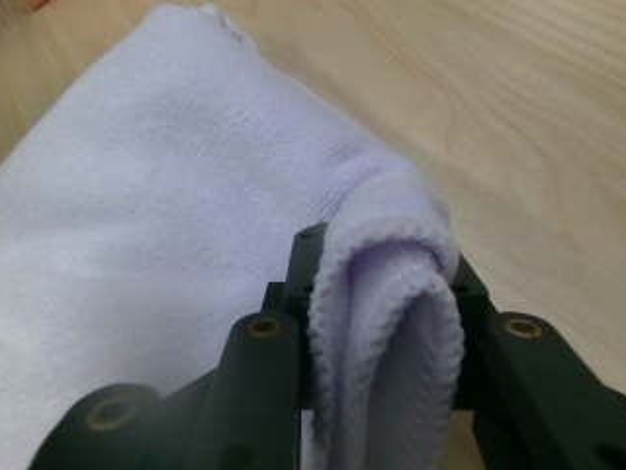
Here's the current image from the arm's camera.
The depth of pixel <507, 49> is 6 inches.
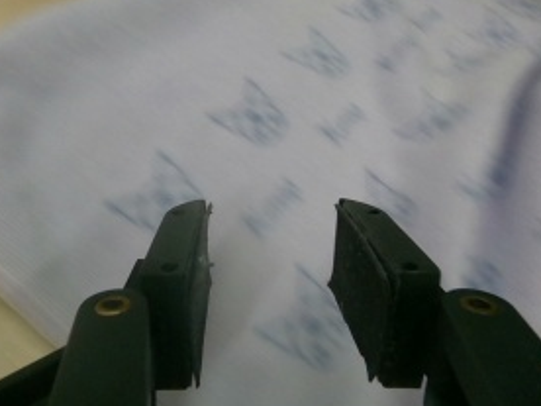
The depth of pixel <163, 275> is 3 inches.
